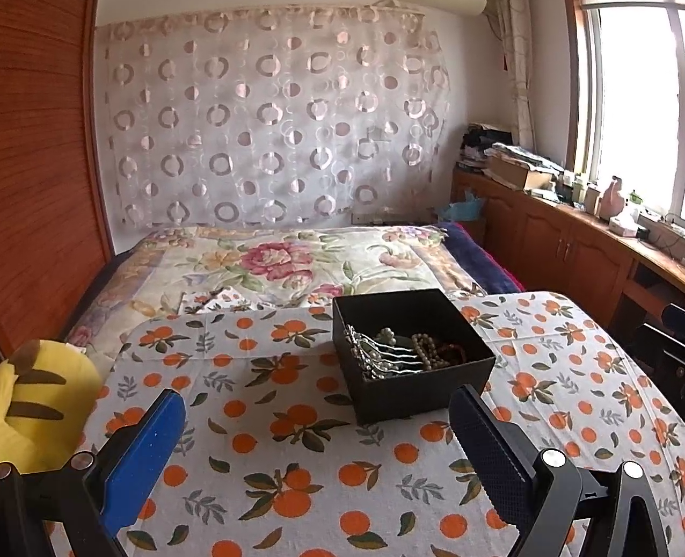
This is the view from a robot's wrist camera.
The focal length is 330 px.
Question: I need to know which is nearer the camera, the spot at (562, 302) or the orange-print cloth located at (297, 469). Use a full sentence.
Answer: Of the spot at (562, 302) and the orange-print cloth located at (297, 469), the lower depth value goes to the orange-print cloth located at (297, 469).

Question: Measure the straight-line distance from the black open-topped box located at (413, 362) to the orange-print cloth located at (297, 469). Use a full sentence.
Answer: The straight-line distance between the black open-topped box located at (413, 362) and the orange-print cloth located at (297, 469) is 5.8 inches.

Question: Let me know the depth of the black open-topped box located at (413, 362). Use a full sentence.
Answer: The depth of the black open-topped box located at (413, 362) is 12.1 inches.

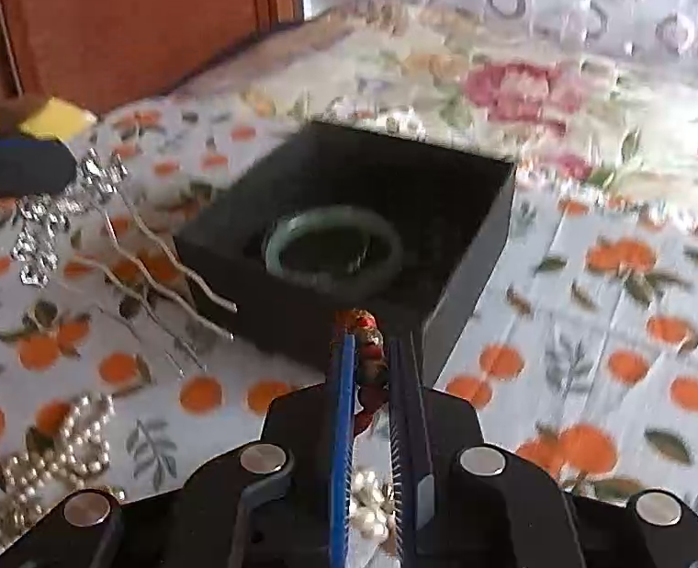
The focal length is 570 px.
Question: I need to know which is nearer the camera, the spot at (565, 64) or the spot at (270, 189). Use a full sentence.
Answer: Of the spot at (565, 64) and the spot at (270, 189), the lower depth value goes to the spot at (270, 189).

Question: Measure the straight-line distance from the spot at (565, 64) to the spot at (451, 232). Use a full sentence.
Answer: The straight-line distance between the spot at (565, 64) and the spot at (451, 232) is 42.0 inches.

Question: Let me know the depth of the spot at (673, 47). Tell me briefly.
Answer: The depth of the spot at (673, 47) is 65.0 inches.

